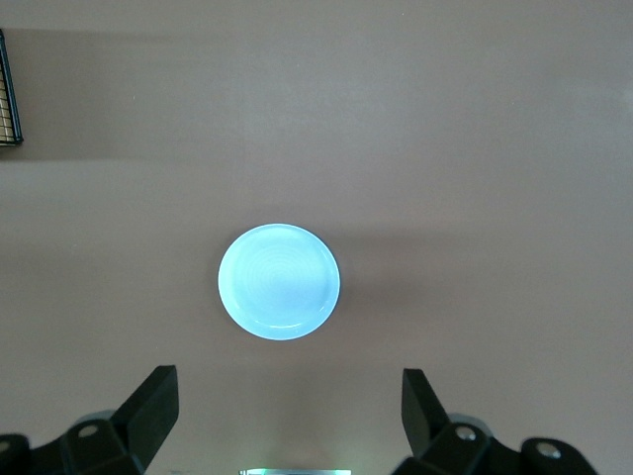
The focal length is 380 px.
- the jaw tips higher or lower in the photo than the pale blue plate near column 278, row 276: lower
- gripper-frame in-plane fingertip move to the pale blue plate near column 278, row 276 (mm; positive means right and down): (-48, 49)
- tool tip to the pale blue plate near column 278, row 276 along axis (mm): 432
